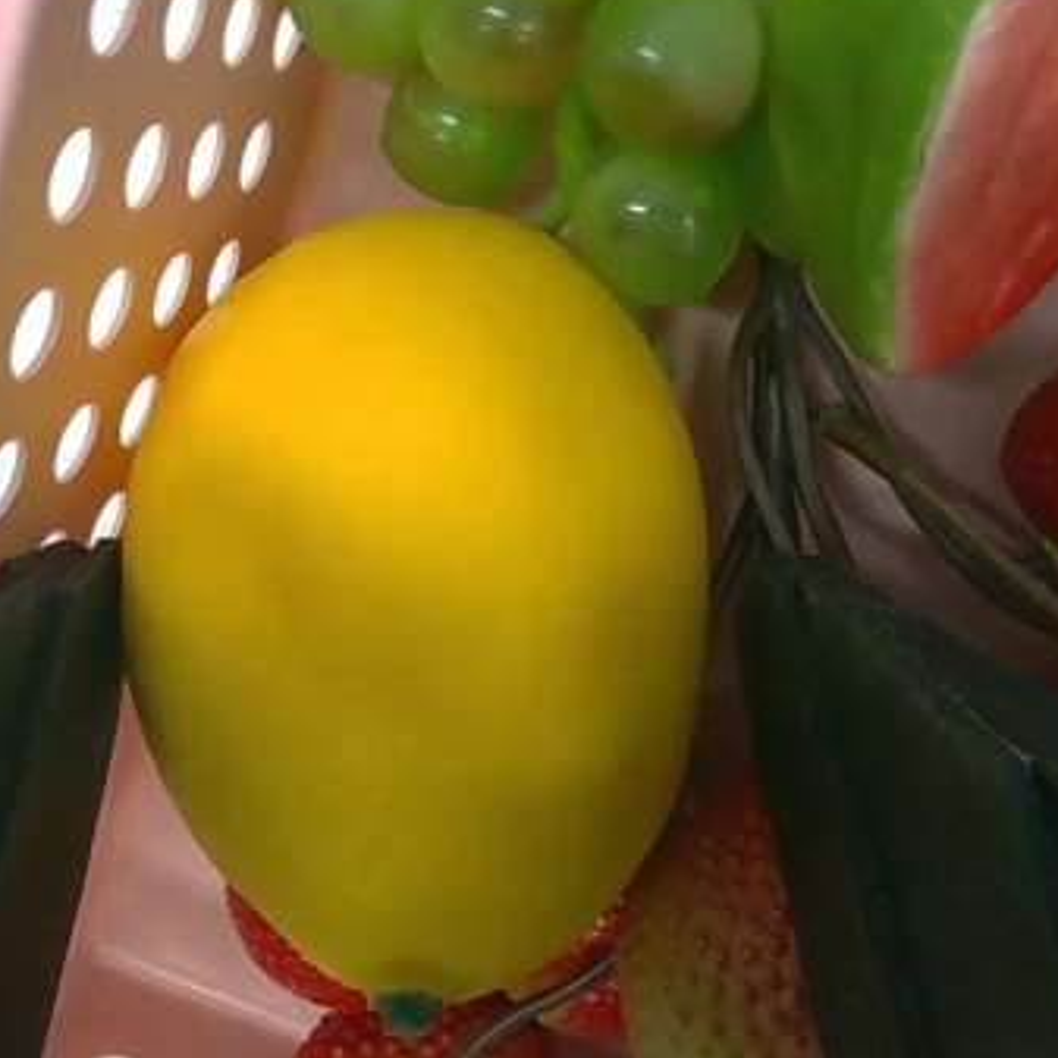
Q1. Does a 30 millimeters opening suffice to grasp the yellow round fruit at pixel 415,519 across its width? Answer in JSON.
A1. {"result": false}

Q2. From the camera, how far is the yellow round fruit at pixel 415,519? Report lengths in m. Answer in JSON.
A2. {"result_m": 0.119}

